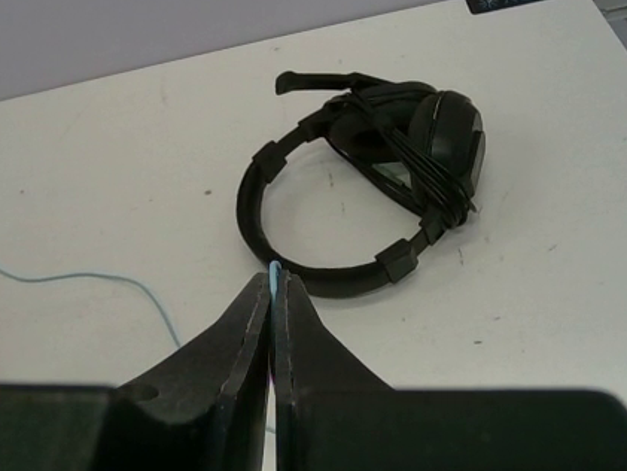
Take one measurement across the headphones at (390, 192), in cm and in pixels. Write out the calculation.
Real size ≈ 18.0 cm
Endpoints: (248, 167), (474, 207)
Apparent size = √((474 − 248)² + (207 − 167)²) = 230 px
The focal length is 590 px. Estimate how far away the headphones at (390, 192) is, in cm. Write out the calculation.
Depth = focal length × real size / apparent size = 590 × 18.0 / 230 = 46.2 cm
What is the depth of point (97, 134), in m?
0.618
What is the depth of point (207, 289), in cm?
45.9
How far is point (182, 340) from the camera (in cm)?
43.5
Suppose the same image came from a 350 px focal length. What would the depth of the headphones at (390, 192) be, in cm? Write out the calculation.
Depth = focal length × real size / apparent size = 350 × 18.0 / 230 = 27.4 cm
